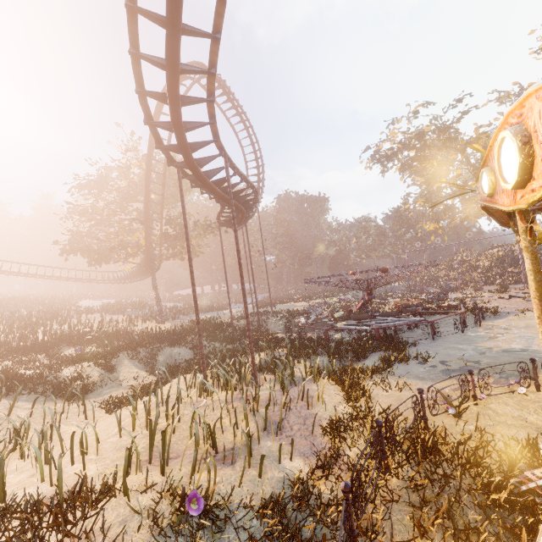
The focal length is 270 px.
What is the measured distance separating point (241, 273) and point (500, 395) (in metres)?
9.21

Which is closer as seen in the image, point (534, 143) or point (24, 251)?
point (534, 143)

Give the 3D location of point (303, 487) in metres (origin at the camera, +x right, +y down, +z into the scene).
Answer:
(0.67, 4.48, 5.61)

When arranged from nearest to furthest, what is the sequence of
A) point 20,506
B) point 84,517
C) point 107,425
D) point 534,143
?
point 534,143 < point 84,517 < point 20,506 < point 107,425

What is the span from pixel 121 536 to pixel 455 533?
530cm

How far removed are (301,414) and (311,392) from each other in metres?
1.70

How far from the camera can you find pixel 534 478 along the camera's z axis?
15.0 ft

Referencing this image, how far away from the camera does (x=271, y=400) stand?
926cm

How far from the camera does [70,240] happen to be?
2775cm

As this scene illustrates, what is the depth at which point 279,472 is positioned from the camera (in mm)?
6016

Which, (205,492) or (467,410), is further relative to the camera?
(467,410)

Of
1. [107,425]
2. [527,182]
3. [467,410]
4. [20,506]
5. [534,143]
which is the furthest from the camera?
[107,425]

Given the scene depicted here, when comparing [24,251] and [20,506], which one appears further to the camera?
[24,251]

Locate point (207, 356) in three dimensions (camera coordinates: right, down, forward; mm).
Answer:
(-4169, 5605, 17672)

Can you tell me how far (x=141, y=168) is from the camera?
1109 inches

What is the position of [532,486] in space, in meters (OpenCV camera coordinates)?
(4.42, 3.65, 4.59)

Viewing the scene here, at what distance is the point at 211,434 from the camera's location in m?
6.84

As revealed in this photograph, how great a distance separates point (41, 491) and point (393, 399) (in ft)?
30.5

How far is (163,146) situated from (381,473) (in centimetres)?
1136

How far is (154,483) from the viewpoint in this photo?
5.35 m

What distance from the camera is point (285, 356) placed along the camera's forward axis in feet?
46.6

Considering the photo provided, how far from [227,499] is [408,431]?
4498 mm

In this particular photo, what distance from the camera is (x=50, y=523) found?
4355 mm
